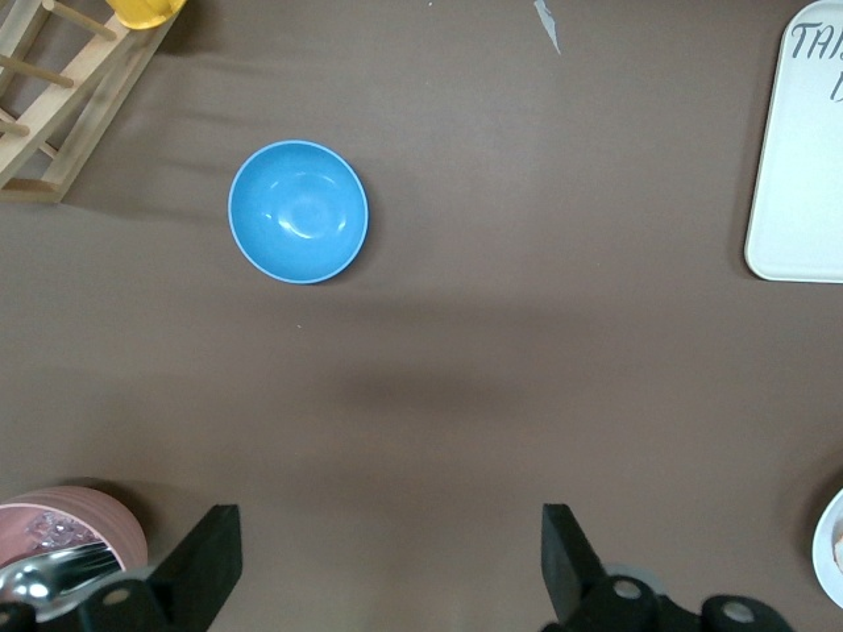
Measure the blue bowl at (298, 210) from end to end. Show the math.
Physical size ≈ 13.8 cm
Edges: (299, 141), (299, 283)
Apparent size = 283 - 141 = 142 px
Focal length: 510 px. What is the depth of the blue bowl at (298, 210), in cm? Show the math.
Depth = focal length · physical size / apparent size = 510 · 13.8 / 142 = 49.6 cm
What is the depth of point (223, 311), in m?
0.567
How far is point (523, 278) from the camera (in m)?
0.551
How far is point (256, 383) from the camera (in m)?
0.584
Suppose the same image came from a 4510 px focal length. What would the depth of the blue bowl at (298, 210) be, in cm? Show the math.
Depth = focal length · physical size / apparent size = 4510 · 13.8 / 142 = 438.3 cm
